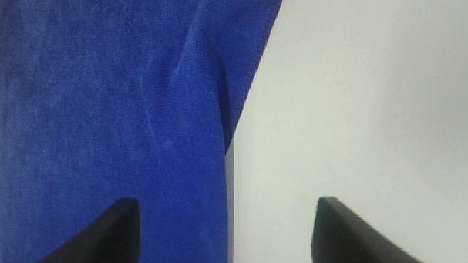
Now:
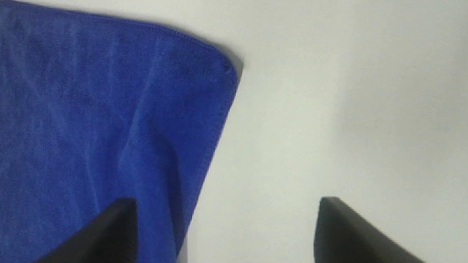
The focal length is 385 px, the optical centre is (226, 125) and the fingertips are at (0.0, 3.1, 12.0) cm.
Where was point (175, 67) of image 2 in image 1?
out of view
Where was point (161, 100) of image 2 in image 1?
[216, 14]
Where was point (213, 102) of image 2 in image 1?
[260, 16]
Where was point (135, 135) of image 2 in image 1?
[190, 48]
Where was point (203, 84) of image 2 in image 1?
out of view
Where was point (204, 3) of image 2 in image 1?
out of view
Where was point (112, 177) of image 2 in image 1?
[165, 93]
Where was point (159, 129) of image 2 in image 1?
[211, 44]
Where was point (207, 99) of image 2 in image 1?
[255, 13]
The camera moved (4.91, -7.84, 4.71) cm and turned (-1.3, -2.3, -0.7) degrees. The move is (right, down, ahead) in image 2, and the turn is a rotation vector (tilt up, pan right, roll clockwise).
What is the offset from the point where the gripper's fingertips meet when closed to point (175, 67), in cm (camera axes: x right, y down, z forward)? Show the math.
In image 1: out of view, so can't triangulate
Estimated depth ≈ 26.2 cm
Right of the camera = (x − centre x) × depth ÷ focal length = (175 − 226) × 26.2 ÷ 385 = -3.5 cm
Down from the camera = (y − centre y) × depth ÷ focal length = (67 − 125) × 26.2 ÷ 385 = -3.9 cm
From the fingertips = (right, down, depth) − fingertips = (-3.5, -3.9, 26.2) − (0.0, 3.1, 12.0) = (-3.5, -7.0, 14.2) cm
Would the fingertips close on that exact spot? no
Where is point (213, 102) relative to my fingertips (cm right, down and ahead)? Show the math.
In image 1: (260, 16)
Lens distortion: small
Corrected for the turn = (260, 16) rotated by (1.3, 2.3, 0.7) degrees = (277, 7)
Disparity in y = 7 − 102 = -95 px
Pixels from centre = 7 − 125 = -118 px
Depth = (focal length × move down − pixels from centre × move ahead) ÷ disparity = (385 × (-7.84) − (-118) × 4.71) ÷ (-95) = (-3018.4 − (-555.78)) ÷ (-95) = -2462.62 ÷ (-95) = 25.9 cm
Right of the camera = (x − centre x) × depth ÷ focal length = (213 − 226) × 25.9 ÷ 385 = -0.9 cm
Down from the camera = (y − centre y) × depth ÷ focal length = (102 − 125) × 25.9 ÷ 385 = -1.5 cm
From the fingertips = (right, down, depth) − fingertips = (-0.9, -1.5, 25.9) − (0.0, 3.1, 12.0) = (-0.9, -4.6, 13.9) cm
Would the fingertips close on that exact spot? no
